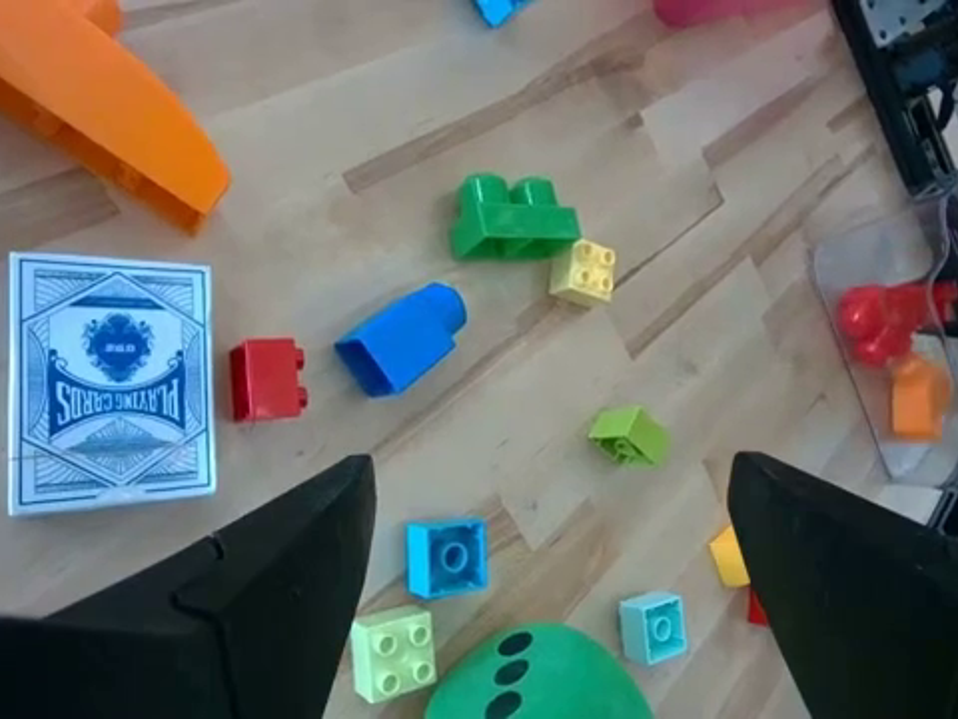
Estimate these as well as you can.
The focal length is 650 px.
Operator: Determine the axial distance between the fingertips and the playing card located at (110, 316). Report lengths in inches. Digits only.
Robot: 5.2
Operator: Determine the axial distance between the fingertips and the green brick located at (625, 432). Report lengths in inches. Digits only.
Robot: 9.0
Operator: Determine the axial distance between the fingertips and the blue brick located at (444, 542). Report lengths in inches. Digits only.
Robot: 6.3
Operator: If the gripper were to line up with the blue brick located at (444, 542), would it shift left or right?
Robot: left
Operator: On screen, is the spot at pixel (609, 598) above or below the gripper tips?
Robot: below
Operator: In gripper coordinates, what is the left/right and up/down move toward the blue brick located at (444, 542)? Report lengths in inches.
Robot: 1.5 to the left; 4.9 down
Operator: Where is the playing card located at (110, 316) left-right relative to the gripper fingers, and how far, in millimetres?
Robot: 154 to the left
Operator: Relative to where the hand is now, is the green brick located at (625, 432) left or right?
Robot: right
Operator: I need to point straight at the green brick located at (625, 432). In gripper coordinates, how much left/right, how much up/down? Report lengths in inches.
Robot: 2.3 to the right; 4.0 down
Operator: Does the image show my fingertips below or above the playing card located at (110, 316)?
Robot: below
